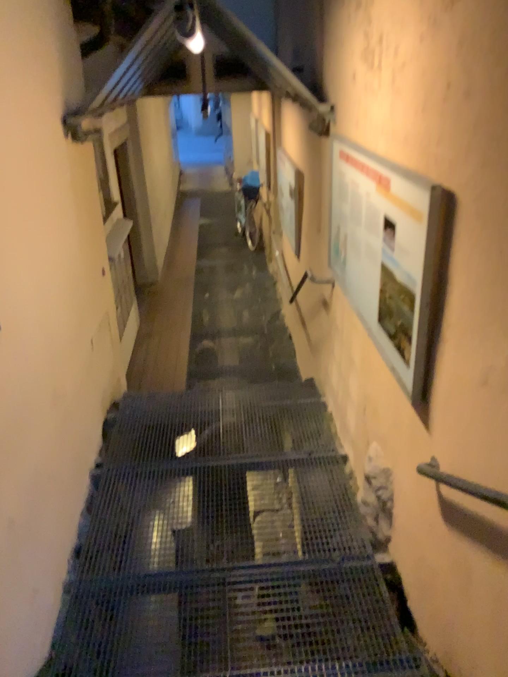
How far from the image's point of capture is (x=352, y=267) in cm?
325

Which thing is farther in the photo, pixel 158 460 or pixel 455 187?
pixel 158 460

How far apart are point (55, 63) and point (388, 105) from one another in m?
2.14

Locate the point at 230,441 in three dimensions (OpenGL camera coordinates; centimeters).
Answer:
(-16, -79, -397)

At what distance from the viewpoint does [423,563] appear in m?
2.38

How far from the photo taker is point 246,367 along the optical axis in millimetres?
4961

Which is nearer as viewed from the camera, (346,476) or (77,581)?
(77,581)

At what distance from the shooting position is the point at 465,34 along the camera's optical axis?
1643 millimetres

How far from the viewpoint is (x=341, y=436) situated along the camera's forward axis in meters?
3.94

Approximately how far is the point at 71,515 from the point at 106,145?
2866 mm

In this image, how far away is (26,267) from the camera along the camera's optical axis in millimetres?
2854

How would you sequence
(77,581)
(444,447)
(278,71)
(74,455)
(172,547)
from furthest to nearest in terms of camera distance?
(278,71)
(74,455)
(172,547)
(77,581)
(444,447)

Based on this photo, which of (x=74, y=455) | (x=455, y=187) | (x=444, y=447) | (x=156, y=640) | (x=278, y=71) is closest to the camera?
(x=455, y=187)

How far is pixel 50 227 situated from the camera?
3.21m

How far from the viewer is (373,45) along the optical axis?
8.55 feet

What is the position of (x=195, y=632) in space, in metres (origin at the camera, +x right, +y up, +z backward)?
(-0.27, -1.41, -2.61)

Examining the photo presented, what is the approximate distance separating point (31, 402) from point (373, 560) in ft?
6.42

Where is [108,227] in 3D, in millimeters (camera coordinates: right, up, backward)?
(-1246, 895, -4805)

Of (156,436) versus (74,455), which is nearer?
(74,455)

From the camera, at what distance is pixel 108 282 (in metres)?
4.73

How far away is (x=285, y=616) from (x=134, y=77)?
358 centimetres

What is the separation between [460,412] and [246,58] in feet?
10.7

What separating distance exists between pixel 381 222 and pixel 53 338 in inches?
75.3
